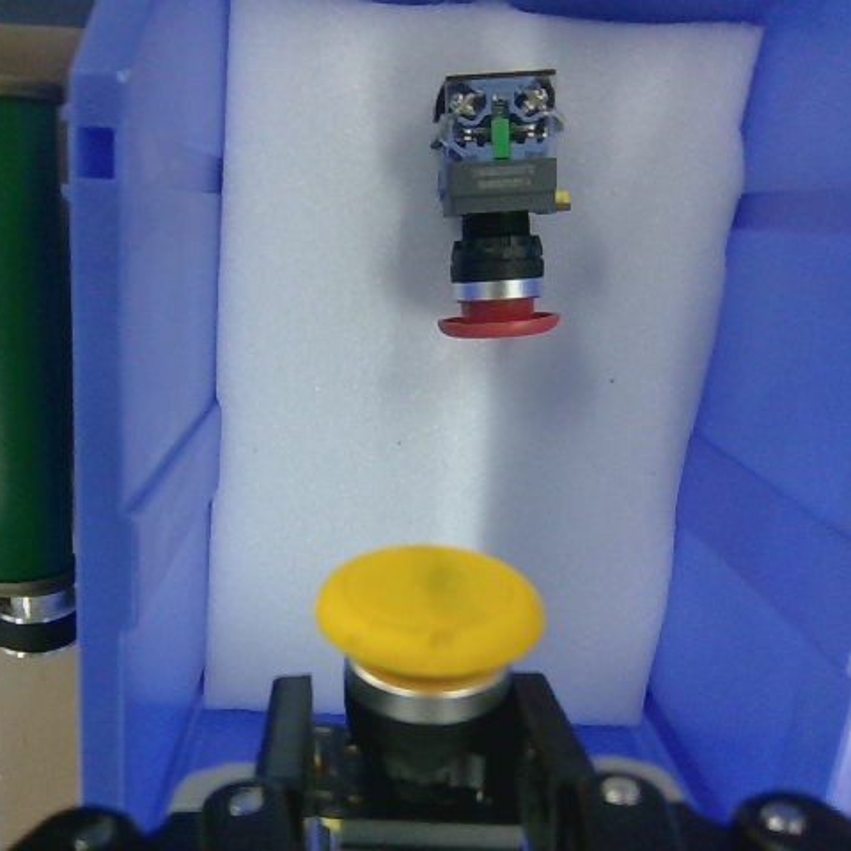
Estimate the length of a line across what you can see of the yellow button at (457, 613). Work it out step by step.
Actual size ≈ 4.0 cm
Endpoints: (316, 613), (543, 613)
Apparent size = 543 − 316 = 227 px
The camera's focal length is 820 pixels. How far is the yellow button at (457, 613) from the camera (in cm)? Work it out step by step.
Depth = focal length × actual size ÷ apparent size = 820 × 4.0 ÷ 227 = 14.4 cm
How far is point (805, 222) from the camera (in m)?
0.237
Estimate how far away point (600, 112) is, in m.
0.267
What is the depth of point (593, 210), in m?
0.275
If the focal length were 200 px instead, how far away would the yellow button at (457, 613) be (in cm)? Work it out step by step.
Depth = focal length × actual size ÷ apparent size = 200 × 4.0 ÷ 227 = 3.5 cm
